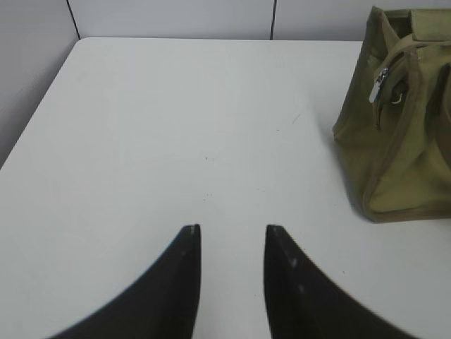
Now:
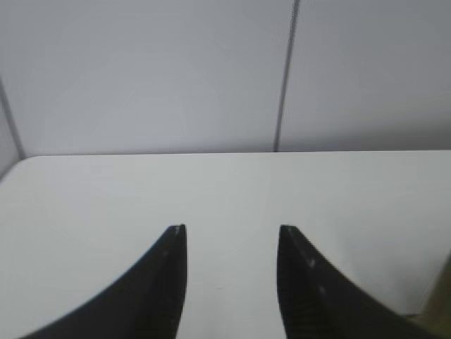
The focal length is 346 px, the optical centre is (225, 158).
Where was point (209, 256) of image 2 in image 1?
[213, 103]
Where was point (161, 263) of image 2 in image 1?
on the gripper
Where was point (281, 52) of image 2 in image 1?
out of view
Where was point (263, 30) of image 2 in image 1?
out of view
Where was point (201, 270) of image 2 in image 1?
[207, 109]
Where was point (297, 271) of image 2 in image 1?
on the gripper
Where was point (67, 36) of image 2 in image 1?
out of view
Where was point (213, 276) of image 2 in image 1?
[215, 113]
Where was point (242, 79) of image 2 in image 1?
out of view
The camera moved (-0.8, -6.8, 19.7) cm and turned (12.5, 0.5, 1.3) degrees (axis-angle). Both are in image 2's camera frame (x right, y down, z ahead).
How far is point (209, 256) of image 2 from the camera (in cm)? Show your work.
In image 1: (213, 103)
Lens distortion: small
Corrected for the turn = (213, 103) rotated by (-12.5, -0.5, -1.3) degrees = (210, 179)
Parallax in y = 179 - 256 = -77 px
Pixels from centre = 179 - 158 = 21 px
Depth = (focal length × move down - pixels from centre × move ahead) / parallax = (346 × (-6.8) - 21 × 19.7) / (-77) = (-2352.8 - 413.7) / (-77) = -2766.5 / (-77) = 35.9 cm
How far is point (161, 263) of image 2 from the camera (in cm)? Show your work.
In image 1: it moves with the camera, so can't triangulate
Depth by eye ≈ 9.0 cm
